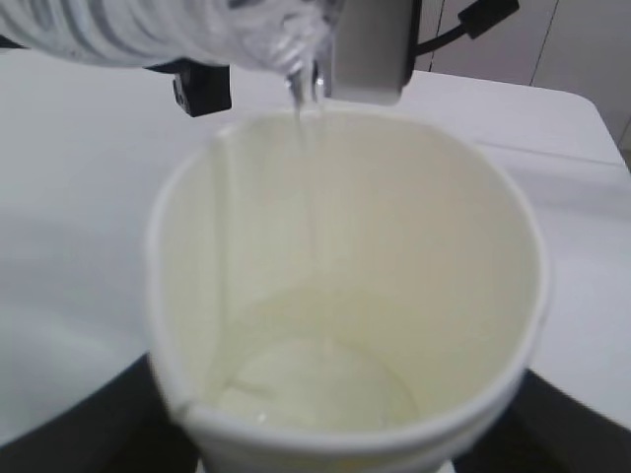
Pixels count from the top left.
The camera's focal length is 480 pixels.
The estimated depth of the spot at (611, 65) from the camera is 1.372 meters.
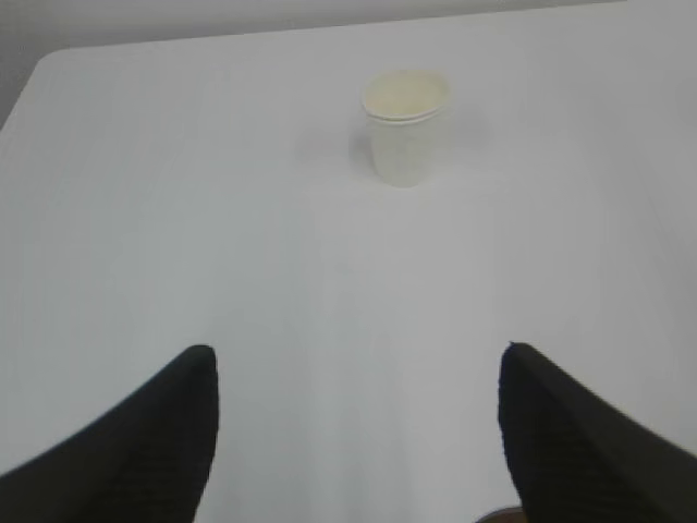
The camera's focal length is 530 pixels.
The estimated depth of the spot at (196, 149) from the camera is 0.544 meters.
